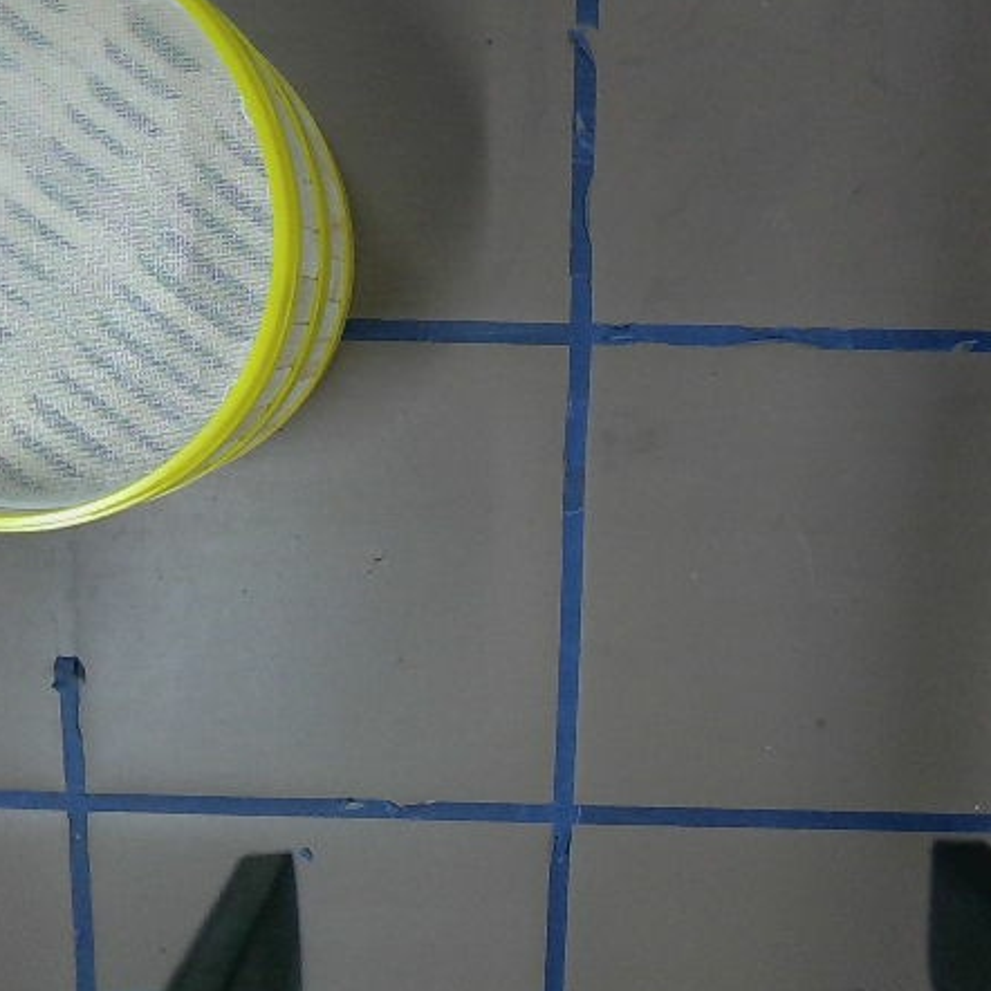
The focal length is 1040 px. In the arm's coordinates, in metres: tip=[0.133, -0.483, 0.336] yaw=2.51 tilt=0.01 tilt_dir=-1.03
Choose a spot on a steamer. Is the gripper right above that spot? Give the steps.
Steamer: pixel (283, 294)
Going straight down, the gripper lands at: (562, 540)
Offset right in the picture ≈ -0.096 m
Offset up in the picture ≈ 0.107 m
Picture right, in the arm's axes = (cos(yaw), sin(yaw)) = (cos(2.51), sin(2.51)) = (-0.807, 0.590)
Picture up, in the arm's axes = (-sin(yaw), cos(yaw)) = (-0.590, -0.807)
Move = offset right · picture right + offset up · picture up = -0.096 · (-0.807, 0.590) + 0.107 · (-0.590, -0.807) = (0.014, -0.143) m
New position = tip + move = (0.133, -0.483) + (0.014, -0.143) = (0.147, -0.626) m
Distance to move = √(0.014² + (-0.143)²) = 0.144 m
Lined up (within 0.02 m)? 0.144 ≥ 0.02, so no
